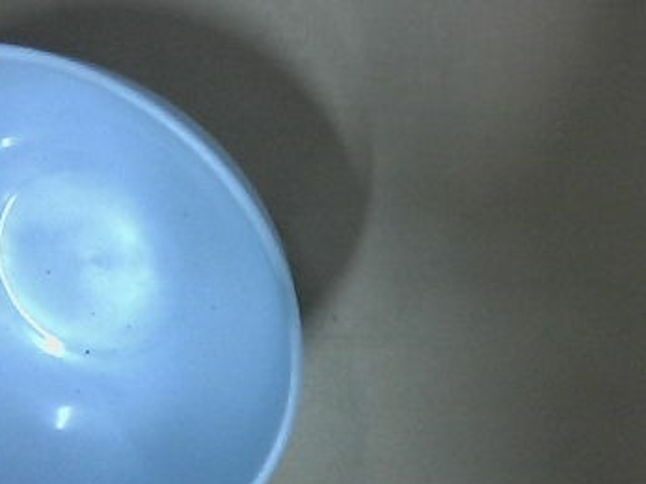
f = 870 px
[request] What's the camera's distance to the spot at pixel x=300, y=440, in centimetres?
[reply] 28.4 cm
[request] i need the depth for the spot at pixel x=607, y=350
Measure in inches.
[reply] 10.2 in
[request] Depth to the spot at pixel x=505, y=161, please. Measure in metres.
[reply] 0.243 m
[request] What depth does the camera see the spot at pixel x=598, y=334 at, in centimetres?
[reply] 25.8 cm
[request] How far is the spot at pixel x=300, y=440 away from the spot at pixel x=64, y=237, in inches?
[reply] 3.9 in
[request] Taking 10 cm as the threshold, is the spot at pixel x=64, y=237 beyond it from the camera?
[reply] yes
